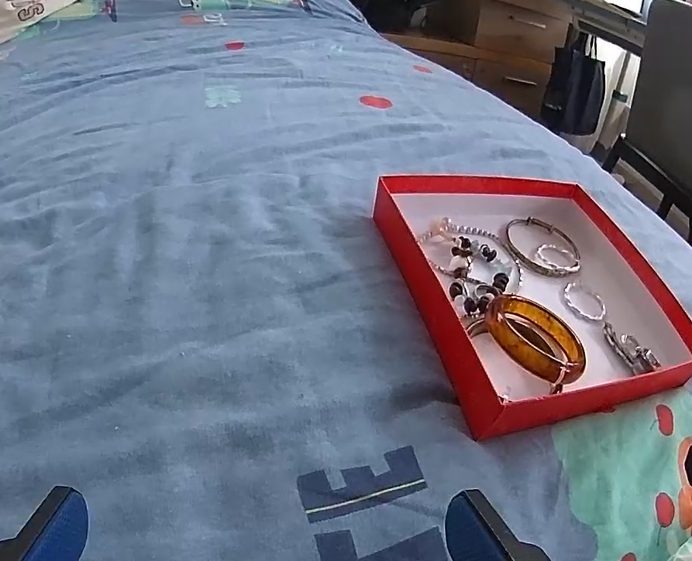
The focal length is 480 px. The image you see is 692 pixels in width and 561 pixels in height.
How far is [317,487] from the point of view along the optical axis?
0.665ft

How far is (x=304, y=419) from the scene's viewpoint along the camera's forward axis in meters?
0.23

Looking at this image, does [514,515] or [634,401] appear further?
[634,401]

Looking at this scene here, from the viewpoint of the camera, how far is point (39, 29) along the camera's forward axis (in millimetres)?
1014

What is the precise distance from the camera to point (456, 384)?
25.6 cm

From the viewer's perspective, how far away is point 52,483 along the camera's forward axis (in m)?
0.18

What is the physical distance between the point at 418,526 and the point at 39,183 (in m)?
0.41

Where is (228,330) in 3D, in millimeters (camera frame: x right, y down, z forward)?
(-66, 28, 264)

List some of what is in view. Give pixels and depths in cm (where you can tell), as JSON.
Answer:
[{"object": "red box", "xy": [586, 408], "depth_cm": 25.0}, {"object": "amber bangle", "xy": [535, 340]}]

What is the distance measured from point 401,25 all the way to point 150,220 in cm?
162.5

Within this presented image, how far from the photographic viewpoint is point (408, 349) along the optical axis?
0.895 ft

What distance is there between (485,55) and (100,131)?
164.3cm

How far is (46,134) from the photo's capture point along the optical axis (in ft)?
1.50

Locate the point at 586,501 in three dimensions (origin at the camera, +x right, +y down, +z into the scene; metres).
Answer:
(0.136, 0.111, 0.216)

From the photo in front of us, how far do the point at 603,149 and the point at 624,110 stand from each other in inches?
8.37

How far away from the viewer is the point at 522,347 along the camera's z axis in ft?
0.85

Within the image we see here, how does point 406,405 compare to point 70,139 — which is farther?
point 70,139

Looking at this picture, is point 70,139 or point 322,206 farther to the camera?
point 70,139
